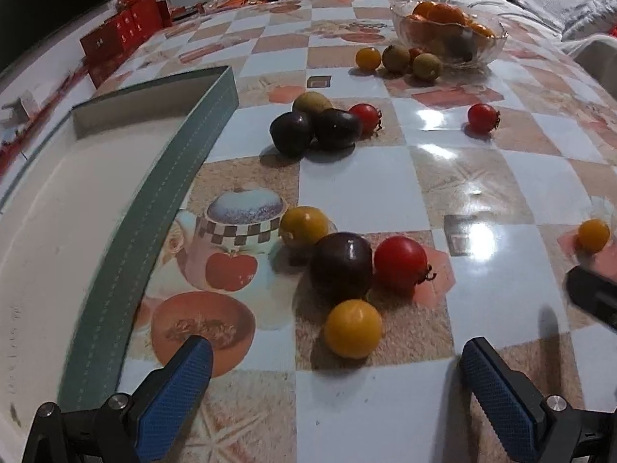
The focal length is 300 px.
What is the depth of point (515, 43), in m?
0.317
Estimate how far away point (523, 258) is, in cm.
13.2
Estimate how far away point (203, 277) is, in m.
0.133
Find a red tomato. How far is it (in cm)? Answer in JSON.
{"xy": [482, 116], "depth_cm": 17.5}
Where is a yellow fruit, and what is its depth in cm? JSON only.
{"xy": [352, 326], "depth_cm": 10.2}
